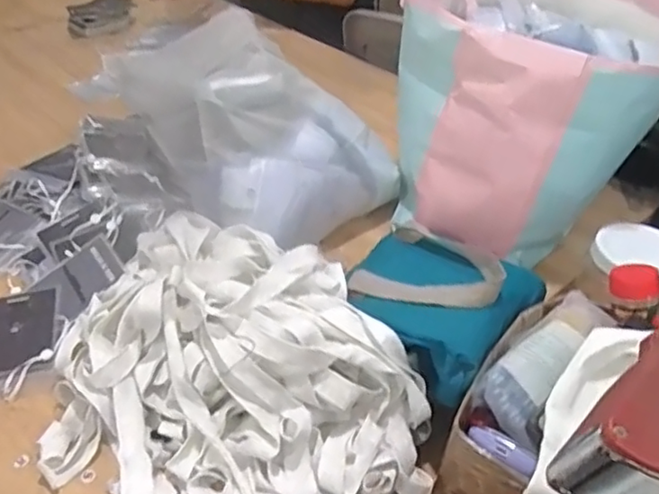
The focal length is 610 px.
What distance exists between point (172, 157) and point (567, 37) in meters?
0.460

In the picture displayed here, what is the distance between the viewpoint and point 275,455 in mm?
482

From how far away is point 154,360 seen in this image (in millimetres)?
538

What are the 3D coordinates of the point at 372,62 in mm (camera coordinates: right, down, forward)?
(86, -375, 1258)

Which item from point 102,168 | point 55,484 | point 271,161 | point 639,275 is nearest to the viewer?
point 55,484

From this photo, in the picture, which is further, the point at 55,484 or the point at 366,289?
the point at 366,289

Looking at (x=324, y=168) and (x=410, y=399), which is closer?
(x=410, y=399)

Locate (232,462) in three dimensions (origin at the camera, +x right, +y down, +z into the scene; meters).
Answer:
(-0.077, 0.170, 0.479)

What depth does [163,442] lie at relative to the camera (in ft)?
1.699

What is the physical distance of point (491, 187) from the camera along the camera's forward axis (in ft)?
2.202

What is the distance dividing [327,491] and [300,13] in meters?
1.099

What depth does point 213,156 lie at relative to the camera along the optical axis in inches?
27.16

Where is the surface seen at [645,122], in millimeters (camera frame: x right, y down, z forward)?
(332, -131, 663)

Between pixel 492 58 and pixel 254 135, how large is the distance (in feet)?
0.870

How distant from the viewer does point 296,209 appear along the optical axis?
68.4cm

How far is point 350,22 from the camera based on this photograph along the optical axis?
122.4 centimetres

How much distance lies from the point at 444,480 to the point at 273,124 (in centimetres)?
41.5

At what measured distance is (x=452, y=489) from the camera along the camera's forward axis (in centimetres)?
52.9

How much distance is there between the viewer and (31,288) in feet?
2.169

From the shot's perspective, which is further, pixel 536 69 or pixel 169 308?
pixel 536 69

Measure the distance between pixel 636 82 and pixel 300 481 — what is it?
0.478m

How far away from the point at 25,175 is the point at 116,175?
0.147 metres

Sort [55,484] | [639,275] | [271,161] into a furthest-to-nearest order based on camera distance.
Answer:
1. [271,161]
2. [639,275]
3. [55,484]
